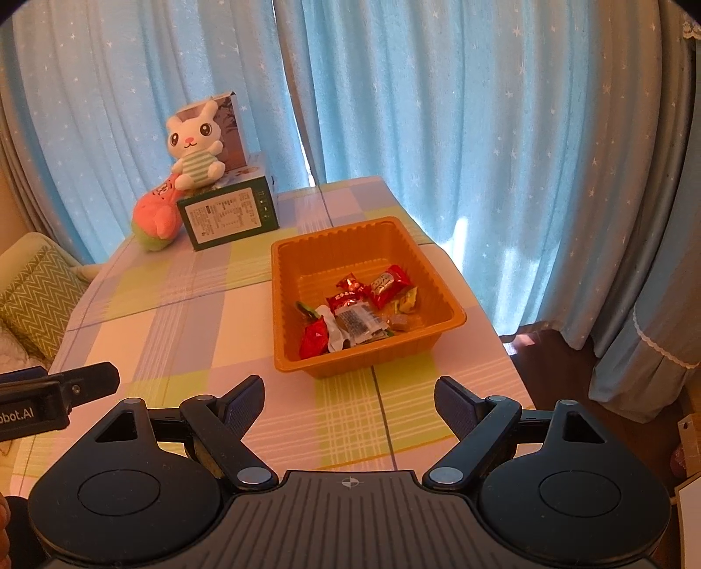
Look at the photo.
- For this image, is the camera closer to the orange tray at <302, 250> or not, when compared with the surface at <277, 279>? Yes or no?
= no
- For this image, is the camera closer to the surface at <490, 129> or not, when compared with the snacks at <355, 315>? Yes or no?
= no
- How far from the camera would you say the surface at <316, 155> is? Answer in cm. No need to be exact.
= 85
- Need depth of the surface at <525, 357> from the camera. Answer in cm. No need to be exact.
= 123
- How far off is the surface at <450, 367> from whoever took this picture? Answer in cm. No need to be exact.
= 38
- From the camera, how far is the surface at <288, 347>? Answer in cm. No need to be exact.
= 37
